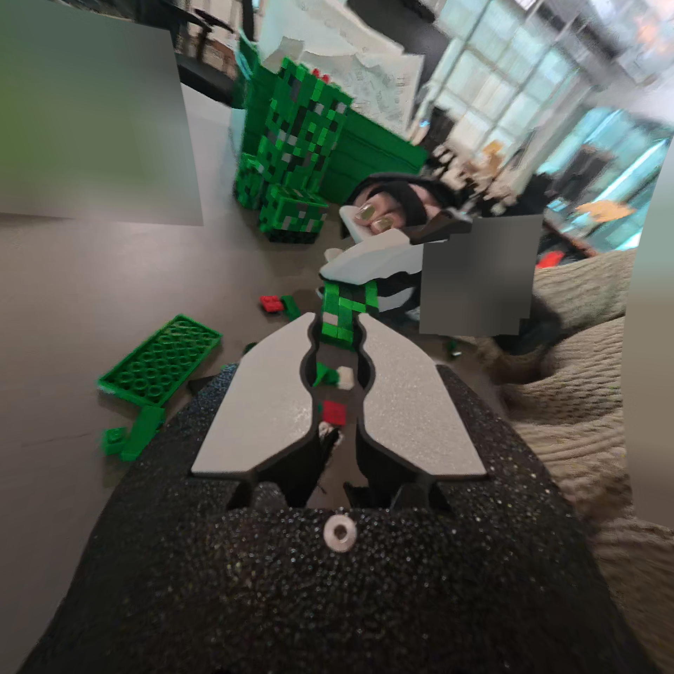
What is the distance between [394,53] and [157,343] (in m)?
0.568

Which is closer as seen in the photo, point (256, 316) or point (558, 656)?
point (558, 656)

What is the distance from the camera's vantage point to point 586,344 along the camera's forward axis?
0.322 meters

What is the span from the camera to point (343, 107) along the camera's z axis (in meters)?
0.278

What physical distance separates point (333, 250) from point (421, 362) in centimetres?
14.6

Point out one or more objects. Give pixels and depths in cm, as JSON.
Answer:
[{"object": "table", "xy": [91, 291], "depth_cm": 18.0}, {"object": "red brick", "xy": [270, 303], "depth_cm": 23.4}, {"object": "green studded plate", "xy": [160, 359], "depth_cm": 16.4}]

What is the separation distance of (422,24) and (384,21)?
22.65 inches

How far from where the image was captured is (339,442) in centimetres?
18.3

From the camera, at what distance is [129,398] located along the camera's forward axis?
14.5 cm

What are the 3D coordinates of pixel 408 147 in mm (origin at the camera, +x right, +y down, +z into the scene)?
(112, -294, 440)

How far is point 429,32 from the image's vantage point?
4.299 metres

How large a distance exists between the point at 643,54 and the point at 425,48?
9.477ft

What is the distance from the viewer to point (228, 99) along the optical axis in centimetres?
160.8

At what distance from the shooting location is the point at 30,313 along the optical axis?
0.510 ft

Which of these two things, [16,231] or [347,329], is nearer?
[347,329]

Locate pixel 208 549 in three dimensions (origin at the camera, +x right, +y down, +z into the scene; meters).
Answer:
(-0.021, 0.035, 0.047)

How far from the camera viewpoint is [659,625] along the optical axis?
216 mm

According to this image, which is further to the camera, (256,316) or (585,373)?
(585,373)
